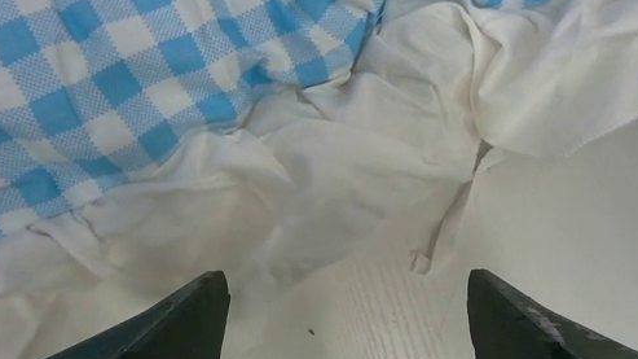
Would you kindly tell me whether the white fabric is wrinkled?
Yes, the white fabric is wrinkled.

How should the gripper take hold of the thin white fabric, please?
Gently pinch a loose fold.

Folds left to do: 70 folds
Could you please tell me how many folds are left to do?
There are 70 folds left to do.

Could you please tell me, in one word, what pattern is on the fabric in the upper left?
Checkered

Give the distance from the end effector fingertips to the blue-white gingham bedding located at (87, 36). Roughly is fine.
approx 10 centimetres

